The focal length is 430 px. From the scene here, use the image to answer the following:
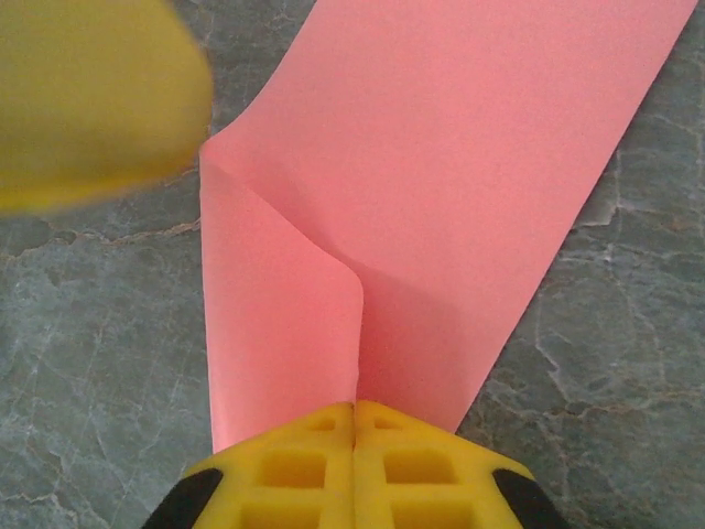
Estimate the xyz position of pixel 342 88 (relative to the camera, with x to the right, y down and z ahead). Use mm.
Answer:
(-4, -49, 122)

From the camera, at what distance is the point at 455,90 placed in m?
0.109

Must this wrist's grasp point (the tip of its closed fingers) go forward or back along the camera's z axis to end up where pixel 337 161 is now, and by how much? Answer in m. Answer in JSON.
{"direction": "forward", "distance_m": 0.022}

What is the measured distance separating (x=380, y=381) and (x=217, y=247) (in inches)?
2.34

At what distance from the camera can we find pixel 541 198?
95 mm

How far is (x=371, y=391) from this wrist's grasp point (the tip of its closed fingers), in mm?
7

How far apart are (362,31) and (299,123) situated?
0.108 feet

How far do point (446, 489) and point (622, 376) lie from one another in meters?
0.046

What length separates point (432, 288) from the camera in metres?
0.098

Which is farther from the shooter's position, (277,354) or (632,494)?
(277,354)

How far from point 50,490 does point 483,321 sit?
12.8 cm

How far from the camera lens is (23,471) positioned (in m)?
0.125

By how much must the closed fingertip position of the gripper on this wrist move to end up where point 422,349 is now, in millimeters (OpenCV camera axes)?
(14, -16, 2)

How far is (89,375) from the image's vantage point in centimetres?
12.7

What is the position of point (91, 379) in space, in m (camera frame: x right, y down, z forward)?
(-0.078, 0.035, 0.126)

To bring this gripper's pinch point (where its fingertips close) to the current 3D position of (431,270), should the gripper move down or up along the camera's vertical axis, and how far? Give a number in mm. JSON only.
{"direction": "up", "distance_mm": 33}

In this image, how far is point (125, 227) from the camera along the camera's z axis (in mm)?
139

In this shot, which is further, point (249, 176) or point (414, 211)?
point (249, 176)

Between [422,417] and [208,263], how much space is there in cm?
7.1

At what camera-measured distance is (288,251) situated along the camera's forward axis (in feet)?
0.368

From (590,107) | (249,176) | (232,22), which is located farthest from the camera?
(232,22)

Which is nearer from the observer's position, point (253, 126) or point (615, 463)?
point (615, 463)

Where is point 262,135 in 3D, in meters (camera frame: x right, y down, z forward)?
(-0.028, -0.037, 0.127)

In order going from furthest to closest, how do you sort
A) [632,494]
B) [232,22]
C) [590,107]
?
[232,22], [590,107], [632,494]

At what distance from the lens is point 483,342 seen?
0.300ft

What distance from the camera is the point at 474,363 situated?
9.1 cm
